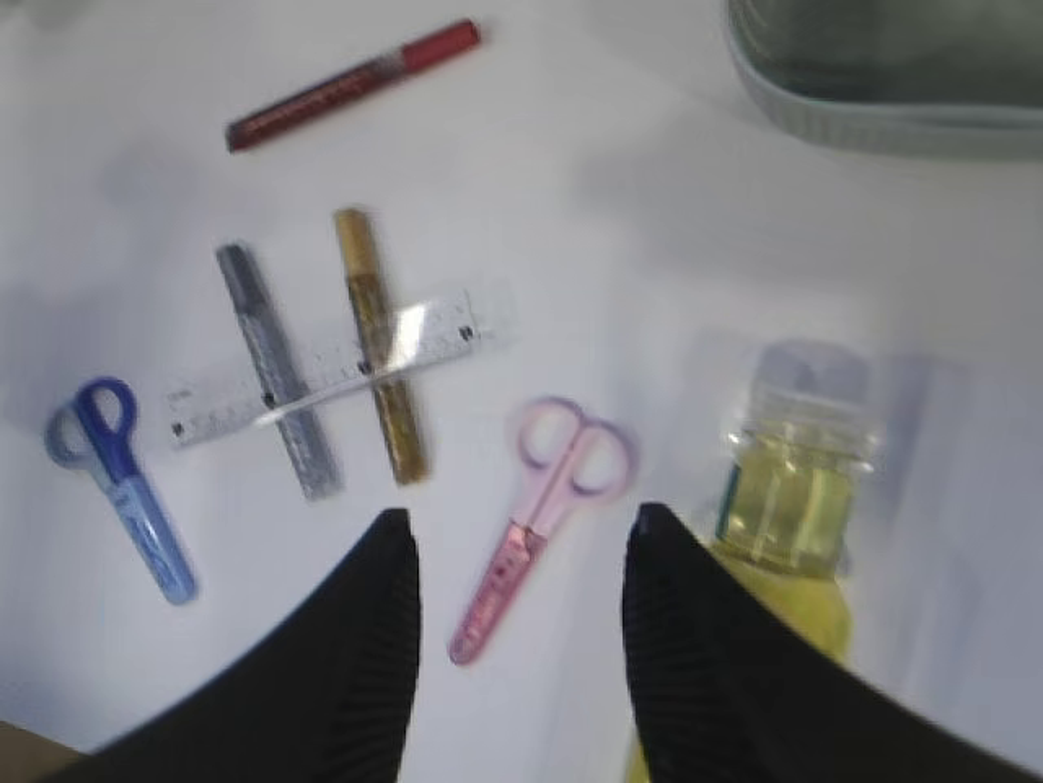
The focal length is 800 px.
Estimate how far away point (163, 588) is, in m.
0.387
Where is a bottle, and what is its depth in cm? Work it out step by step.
Location: (802, 444)
Endpoints: (719, 516), (845, 528)
Apparent size = √((845 - 719)² + (528 - 516)²) = 127 px
Real size ≈ 4.1 cm
Depth = focal length · real size / apparent size = 800 · 4.1 / 127 = 25.8 cm
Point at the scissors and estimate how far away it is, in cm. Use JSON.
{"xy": [82, 441], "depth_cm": 41.0}
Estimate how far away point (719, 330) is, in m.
0.319
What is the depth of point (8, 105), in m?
0.436
